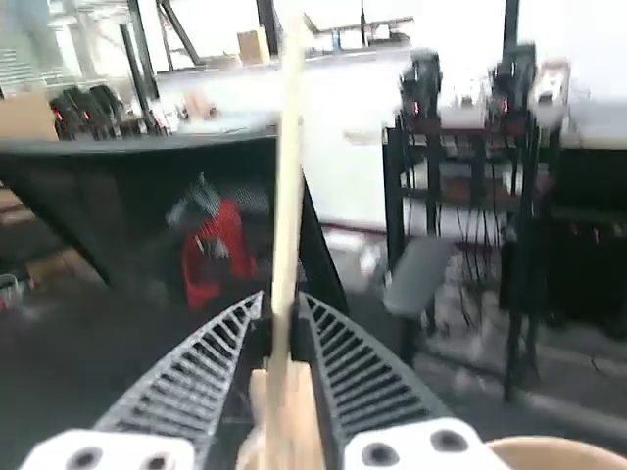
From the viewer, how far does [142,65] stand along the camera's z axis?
2.285 m

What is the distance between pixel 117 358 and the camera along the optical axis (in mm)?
492

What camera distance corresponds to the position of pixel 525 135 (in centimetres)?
98.0

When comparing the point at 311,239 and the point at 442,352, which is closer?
the point at 311,239

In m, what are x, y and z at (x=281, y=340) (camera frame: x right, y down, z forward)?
(-0.008, 0.032, 0.128)

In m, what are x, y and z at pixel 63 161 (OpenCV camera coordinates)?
(-0.250, -0.070, 0.456)

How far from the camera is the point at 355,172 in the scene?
225.4 centimetres

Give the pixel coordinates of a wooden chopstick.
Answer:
(289, 147)

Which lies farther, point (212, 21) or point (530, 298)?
point (212, 21)

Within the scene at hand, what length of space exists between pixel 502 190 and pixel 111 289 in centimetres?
91.2

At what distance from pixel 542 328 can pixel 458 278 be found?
384 millimetres

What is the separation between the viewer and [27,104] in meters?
1.928

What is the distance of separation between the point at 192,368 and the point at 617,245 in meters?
1.532

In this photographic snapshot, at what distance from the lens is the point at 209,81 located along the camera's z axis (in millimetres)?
2401

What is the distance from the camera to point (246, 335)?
0.107 m

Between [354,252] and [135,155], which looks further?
[354,252]

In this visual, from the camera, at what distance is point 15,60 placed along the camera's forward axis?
7.491 ft

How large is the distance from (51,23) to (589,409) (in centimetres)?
292.5
